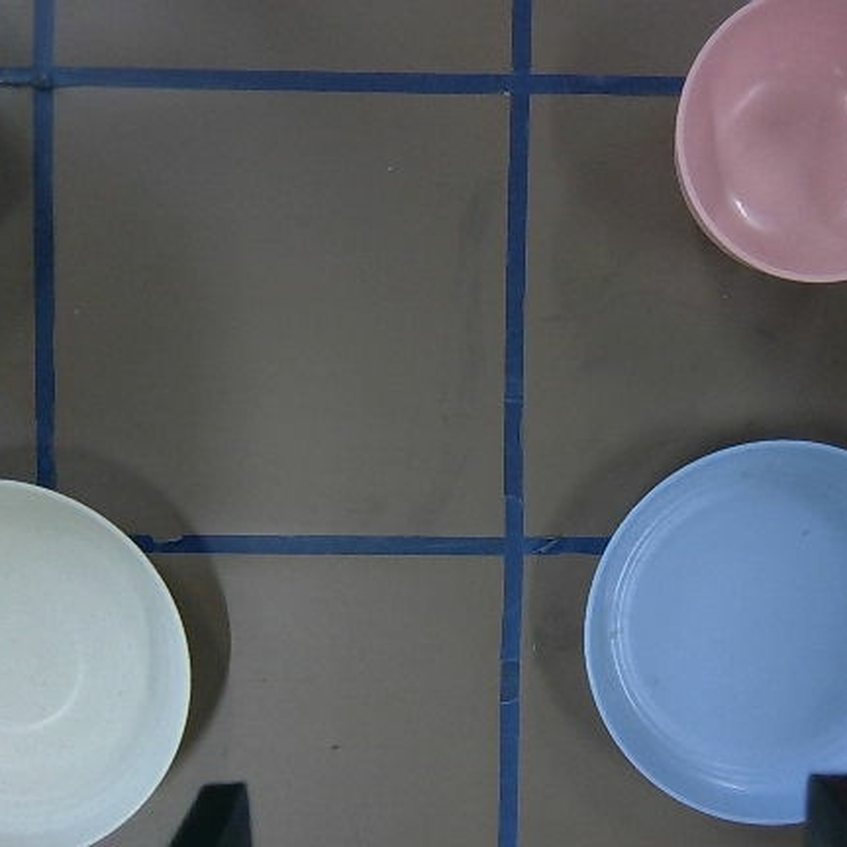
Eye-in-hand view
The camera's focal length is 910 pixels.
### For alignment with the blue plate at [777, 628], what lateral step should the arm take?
Right 15.7 cm

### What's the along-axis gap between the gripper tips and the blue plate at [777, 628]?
Approx. 32.1 cm

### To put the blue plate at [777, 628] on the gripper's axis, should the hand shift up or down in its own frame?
Down

